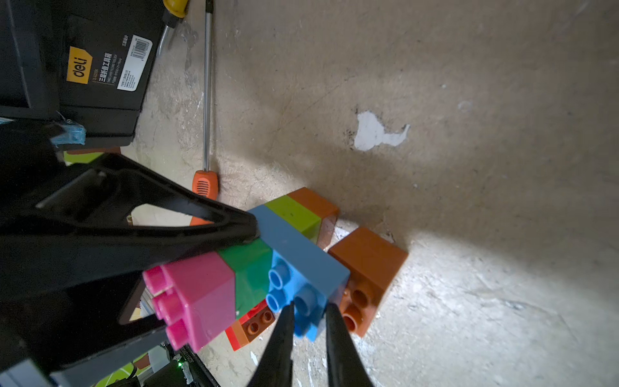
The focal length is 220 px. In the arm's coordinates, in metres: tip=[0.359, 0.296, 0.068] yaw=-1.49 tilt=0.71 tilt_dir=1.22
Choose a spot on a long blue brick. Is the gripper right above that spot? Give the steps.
Long blue brick: at (301, 251)
Where the gripper would land: (309, 316)
Offset right in the image ≈ -0.011 m
Offset up in the image ≈ 0.023 m
Image right, in the arm's axes = (cos(yaw), sin(yaw)) = (cos(-1.49), sin(-1.49)) = (0.081, -0.997)
Image up, in the arm's axes = (-sin(yaw), cos(yaw)) = (0.997, 0.081)
Move = offset right × image right + offset up × image up = -0.011 × (0.081, -0.997) + 0.023 × (0.997, 0.081) = (0.022, 0.013) m
Target = tip + move = (0.359, 0.296) + (0.022, 0.013) = (0.381, 0.309) m
Distance to move = √(0.022² + 0.013²) = 0.026 m
Lined up (within 0.02 m)? 0.026 ≥ 0.02, so no
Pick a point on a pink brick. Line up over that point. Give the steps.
Pink brick: at (201, 294)
Where the gripper would land: (309, 316)
Offset right in the image ≈ -0.024 m
Offset up in the image ≈ 0.018 m
Image right, in the arm's axes = (cos(yaw), sin(yaw)) = (cos(-1.49), sin(-1.49)) = (0.081, -0.997)
Image up, in the arm's axes = (-sin(yaw), cos(yaw)) = (0.997, 0.081)
Move = offset right × image right + offset up × image up = -0.024 × (0.081, -0.997) + 0.018 × (0.997, 0.081) = (0.016, 0.025) m
Target = tip + move = (0.359, 0.296) + (0.016, 0.025) = (0.375, 0.321) m
Distance to move = √(0.016² + 0.025²) = 0.030 m
Lined up before the move (within 0.02 m)? 0.030 ≥ 0.02, so no
